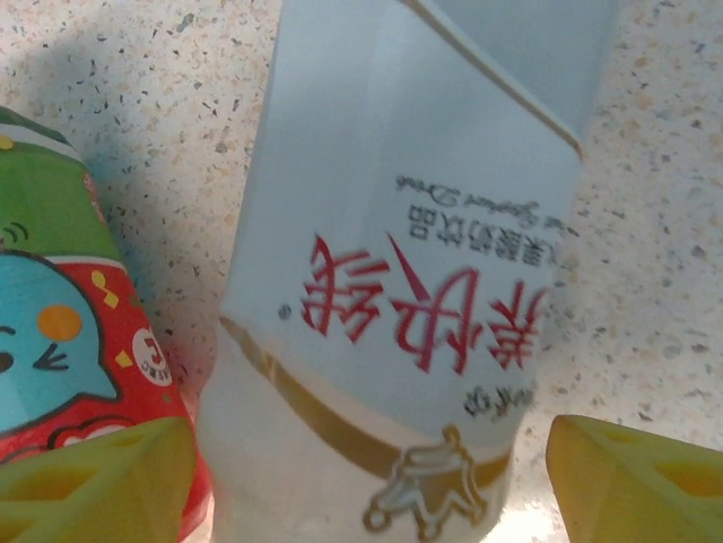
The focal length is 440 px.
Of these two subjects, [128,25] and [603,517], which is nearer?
[603,517]

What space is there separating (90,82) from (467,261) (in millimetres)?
156

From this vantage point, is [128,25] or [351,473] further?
[128,25]

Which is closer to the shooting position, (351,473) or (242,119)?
(351,473)

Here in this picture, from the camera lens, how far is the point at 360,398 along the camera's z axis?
6.5 cm

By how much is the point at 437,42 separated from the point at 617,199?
0.080m

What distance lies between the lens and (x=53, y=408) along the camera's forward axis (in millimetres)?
97

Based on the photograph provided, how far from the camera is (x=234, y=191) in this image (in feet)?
0.464

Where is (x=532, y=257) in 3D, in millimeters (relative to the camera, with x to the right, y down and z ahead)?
(27, -3, 70)

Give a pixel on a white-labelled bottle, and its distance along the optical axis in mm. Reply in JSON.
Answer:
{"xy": [395, 283], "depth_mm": 63}

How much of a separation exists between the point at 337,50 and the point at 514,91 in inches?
1.06

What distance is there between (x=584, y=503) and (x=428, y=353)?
0.150ft

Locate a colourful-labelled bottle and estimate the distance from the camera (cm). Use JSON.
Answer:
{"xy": [57, 328], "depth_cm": 10.2}

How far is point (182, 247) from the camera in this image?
0.146 metres

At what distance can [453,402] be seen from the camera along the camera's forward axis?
67 mm

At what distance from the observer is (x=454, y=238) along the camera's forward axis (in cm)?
6.4

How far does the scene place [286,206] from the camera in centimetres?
7.0

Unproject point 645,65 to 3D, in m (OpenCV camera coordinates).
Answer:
(0.074, -0.055, 0.114)

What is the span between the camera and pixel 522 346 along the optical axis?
71 mm
